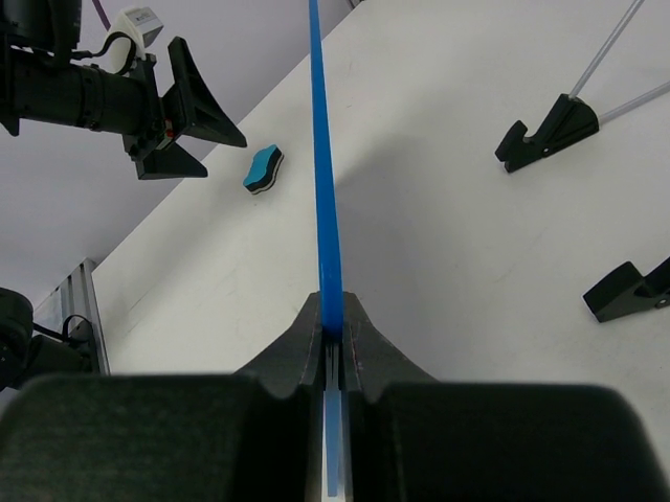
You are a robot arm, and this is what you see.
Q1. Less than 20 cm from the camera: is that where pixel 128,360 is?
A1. nope

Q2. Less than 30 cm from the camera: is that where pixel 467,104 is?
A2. nope

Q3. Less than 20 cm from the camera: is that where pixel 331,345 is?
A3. yep

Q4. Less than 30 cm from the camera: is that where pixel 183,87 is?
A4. nope

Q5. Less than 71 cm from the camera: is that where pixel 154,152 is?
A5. yep

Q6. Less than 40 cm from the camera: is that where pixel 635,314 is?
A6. yep

